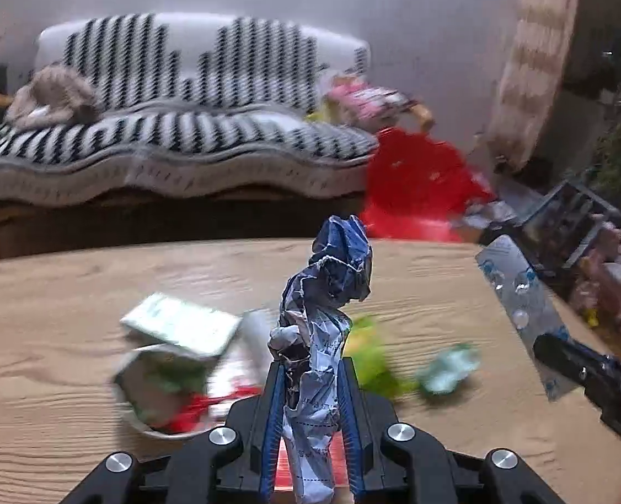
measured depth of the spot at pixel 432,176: 108.7 cm
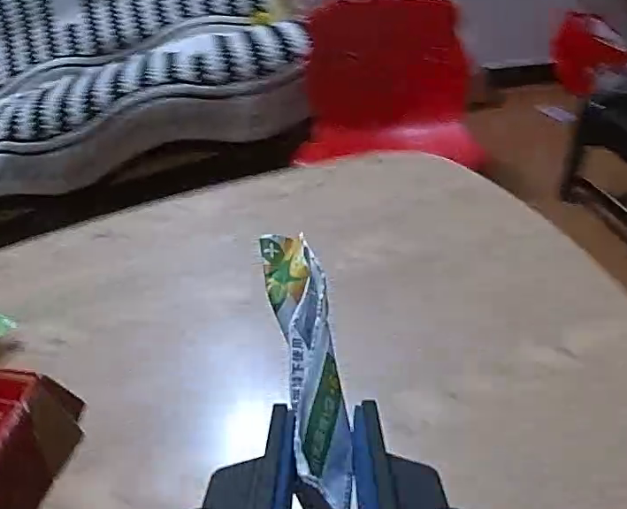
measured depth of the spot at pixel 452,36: 100.0 cm
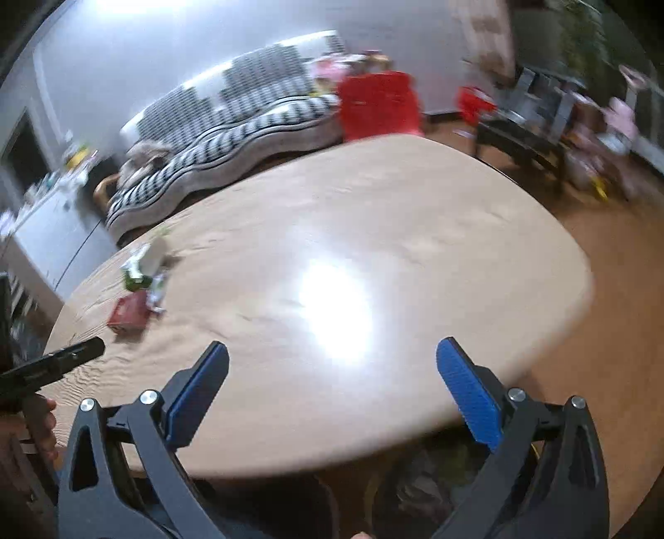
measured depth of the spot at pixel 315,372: 18.5 cm
